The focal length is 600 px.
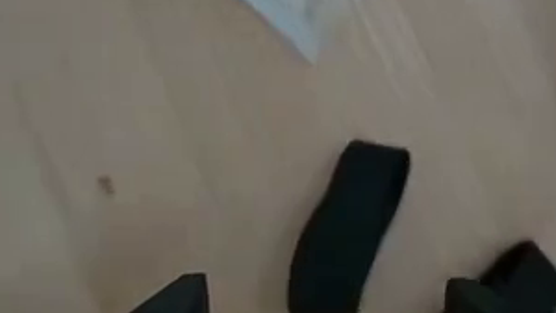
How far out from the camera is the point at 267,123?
19.3cm

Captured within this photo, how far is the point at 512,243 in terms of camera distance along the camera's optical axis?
20.6 cm

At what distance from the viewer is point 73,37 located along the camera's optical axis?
183 millimetres

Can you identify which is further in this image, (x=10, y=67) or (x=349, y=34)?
(x=349, y=34)

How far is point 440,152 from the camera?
20.5 centimetres

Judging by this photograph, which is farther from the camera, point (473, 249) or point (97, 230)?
point (473, 249)

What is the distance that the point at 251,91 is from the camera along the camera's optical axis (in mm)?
193

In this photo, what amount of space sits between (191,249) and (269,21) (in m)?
0.078

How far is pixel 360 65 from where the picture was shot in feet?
0.670

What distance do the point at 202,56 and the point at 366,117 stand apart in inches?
2.23

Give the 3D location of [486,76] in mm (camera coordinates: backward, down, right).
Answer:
(-215, -28, 73)

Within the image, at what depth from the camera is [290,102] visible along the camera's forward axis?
19.6 cm

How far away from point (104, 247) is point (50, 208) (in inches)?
0.75

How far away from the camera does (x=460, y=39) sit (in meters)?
0.215

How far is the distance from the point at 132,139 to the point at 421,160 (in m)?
0.094

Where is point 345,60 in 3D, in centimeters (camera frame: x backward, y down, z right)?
(-20.3, -3.2, 2.2)

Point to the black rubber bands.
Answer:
(349,228)

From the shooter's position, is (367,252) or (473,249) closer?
(367,252)
